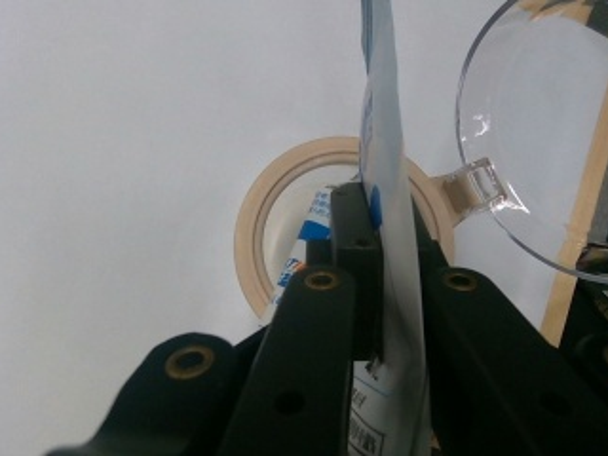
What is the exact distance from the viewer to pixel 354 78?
0.254m

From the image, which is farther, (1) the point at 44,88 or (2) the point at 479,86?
(1) the point at 44,88

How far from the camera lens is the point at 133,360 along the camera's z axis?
22.3 cm

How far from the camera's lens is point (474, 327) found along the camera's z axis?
63 mm

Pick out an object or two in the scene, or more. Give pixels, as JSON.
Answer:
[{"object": "white-and-blue packet", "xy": [384, 122]}, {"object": "clear plastic cup", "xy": [553, 122]}]

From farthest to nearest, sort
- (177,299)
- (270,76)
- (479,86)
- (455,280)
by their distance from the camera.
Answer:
(270,76), (177,299), (479,86), (455,280)

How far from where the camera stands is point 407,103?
0.261 metres

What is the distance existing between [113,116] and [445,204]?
18.9 cm

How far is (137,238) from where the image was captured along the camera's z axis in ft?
0.759

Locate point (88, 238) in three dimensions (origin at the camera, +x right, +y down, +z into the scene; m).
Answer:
(-0.114, 0.006, 0.229)

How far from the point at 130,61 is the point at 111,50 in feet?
0.040

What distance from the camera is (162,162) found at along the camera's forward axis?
0.238 metres

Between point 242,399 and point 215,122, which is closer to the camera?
point 242,399

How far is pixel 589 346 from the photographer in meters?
0.059

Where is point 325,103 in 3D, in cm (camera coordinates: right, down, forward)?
(1.4, -7.6, 25.0)

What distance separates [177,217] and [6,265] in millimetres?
87

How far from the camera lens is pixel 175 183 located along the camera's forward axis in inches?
9.32

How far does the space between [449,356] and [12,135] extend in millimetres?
255
